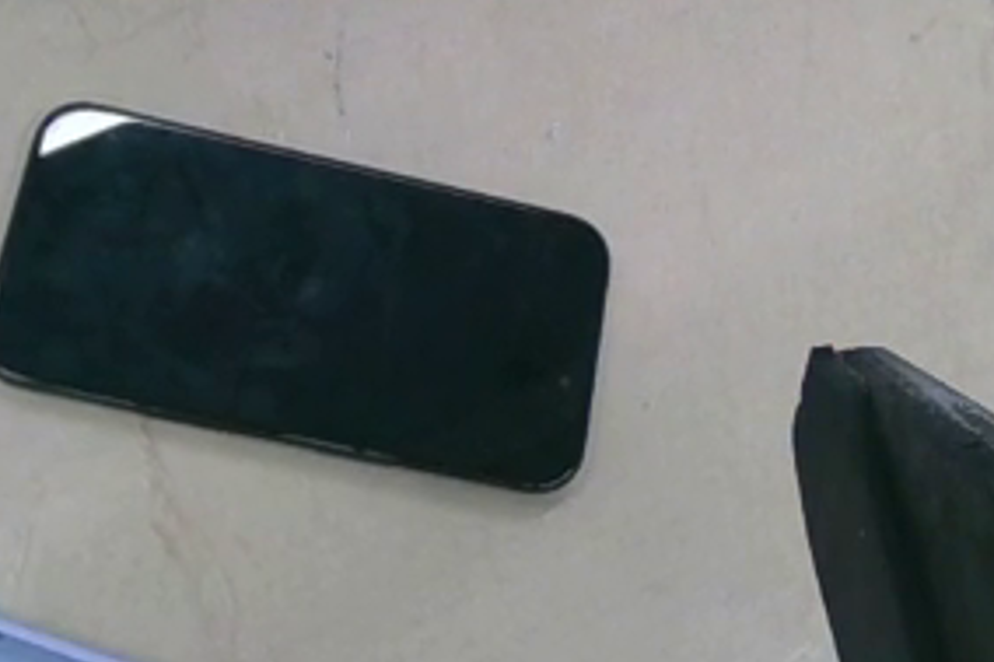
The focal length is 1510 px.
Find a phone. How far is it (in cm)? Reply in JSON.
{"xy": [246, 288], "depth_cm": 36.3}
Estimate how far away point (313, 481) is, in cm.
35.9
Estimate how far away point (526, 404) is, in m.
0.37
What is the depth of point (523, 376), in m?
0.37
